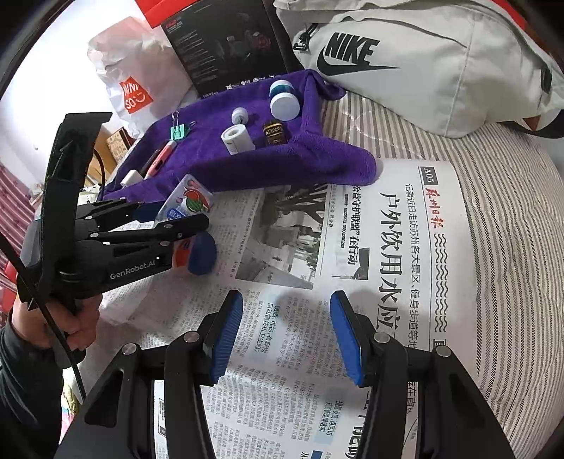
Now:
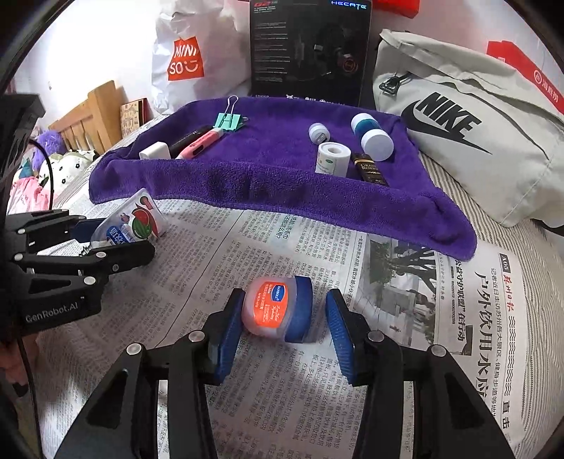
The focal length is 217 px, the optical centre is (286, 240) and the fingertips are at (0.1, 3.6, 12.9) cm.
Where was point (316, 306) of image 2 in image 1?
[221, 251]
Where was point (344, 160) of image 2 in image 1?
[241, 137]
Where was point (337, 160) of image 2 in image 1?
[234, 140]
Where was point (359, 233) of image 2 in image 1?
[257, 190]
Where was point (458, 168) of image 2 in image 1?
[377, 95]
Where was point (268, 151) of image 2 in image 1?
[204, 147]
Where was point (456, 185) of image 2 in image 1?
[384, 111]
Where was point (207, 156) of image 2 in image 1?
[165, 167]
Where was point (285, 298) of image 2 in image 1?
[189, 249]
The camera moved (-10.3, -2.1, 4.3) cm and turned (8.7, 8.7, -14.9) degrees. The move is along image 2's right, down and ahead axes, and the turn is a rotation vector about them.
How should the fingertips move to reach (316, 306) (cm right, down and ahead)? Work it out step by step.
Same point in image 1: (221, 251)
Lens distortion: small
Corrected for the turn = (221, 251) rotated by (-8.7, -8.7, 14.9) degrees = (177, 263)
Disparity in x = 177 - 316 = -139 px
Pixels from centre = 177 - 286 = -109 px
Depth = (focal length * move right - pixels from centre * move ahead) / disparity = (217 * (-10.3) - (-109) * 4.3) / (-139) = (-2235.1 - (-468.7)) / (-139) = -1766.4 / (-139) = 12.7 cm
Right of the camera = (x - centre x) * depth / focal length = (316 - 286) * 12.7 / 217 = 1.8 cm
Down from the camera = (y - centre y) * depth / focal length = (306 - 240) * 12.7 / 217 = 3.9 cm
Offset = (right, down, depth) - fingertips = (1.8, 3.9, 12.7) - (0.1, 3.6, 12.9) = (1.7, 0.3, -0.2) cm
Between the fingers? yes
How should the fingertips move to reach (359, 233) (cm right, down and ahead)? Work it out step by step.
Same point in image 1: (257, 190)
Lens distortion: small
Corrected for the turn = (257, 190) rotated by (-8.7, -8.7, 14.9) degrees = (234, 213)
Disparity in x = 234 - 359 = -125 px
Pixels from centre = 234 - 286 = -52 px
Depth = (focal length * move right - pixels from centre * move ahead) / disparity = (217 * (-10.3) - (-52) * 4.3) / (-125) = (-2235.1 - (-223.6)) / (-125) = -2011.5 / (-125) = 16.1 cm
Right of the camera ~ 5.6 cm
Down from the camera ~ -0.5 cm
Offset = (right, down, depth) - fingertips = (5.6, -0.5, 16.1) - (0.1, 3.6, 12.9) = (5.5, -4.1, 3.2) cm
Between the fingers? no
